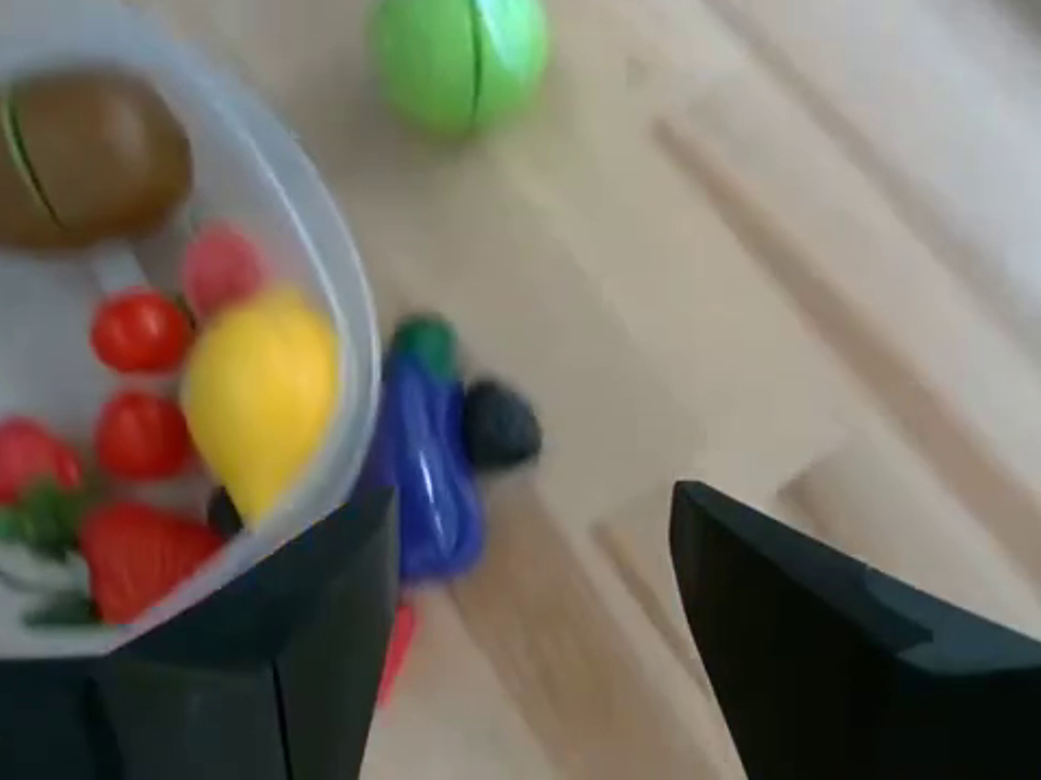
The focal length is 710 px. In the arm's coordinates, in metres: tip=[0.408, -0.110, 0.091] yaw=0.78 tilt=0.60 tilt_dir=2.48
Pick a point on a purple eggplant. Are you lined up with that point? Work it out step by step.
Purple eggplant: at (423, 482)
Spot straight below the gripper: (542, 536)
Gap right in the image ≈ -0.030 m
Gap up in the image ≈ 0.013 m
Image right, in the arm's axes = (cos(yaw), sin(yaw)) = (cos(0.78), sin(0.78)) = (0.711, 0.703)
Image up, in the arm's axes = (-sin(yaw), cos(yaw)) = (-0.703, 0.711)
Move = gap right × image right + gap up × image up = -0.030 × (0.711, 0.703) + 0.013 × (-0.703, 0.711) = (-0.030, -0.012) m
Target = tip + move = (0.408, -0.110) + (-0.030, -0.012) = (0.378, -0.122) m
Distance to move = √((-0.030)² + (-0.012)²) = 0.032 m
Lined up (within 0.02 m)? 0.032 ≥ 0.02, so no
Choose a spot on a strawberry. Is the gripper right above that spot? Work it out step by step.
Strawberry: at (144, 555)
Spot straight below the gripper: (542, 536)
Gap right in the image ≈ -0.100 m
Gap up in the image ≈ -0.006 m
Image right, in the arm's axes = (cos(yaw), sin(yaw)) = (cos(0.78), sin(0.78)) = (0.711, 0.703)
Image up, in the arm's axes = (-sin(yaw), cos(yaw)) = (-0.703, 0.711)
Move = gap right × image right + gap up × image up = -0.100 × (0.711, 0.703) + (-0.006) × (-0.703, 0.711) = (-0.067, -0.075) m
Target = tip + move = (0.408, -0.110) + (-0.067, -0.075) = (0.341, -0.185) m
Distance to move = √((-0.067)² + (-0.075)²) = 0.101 m
Lined up (within 0.02 m)? 0.101 ≥ 0.02, so no
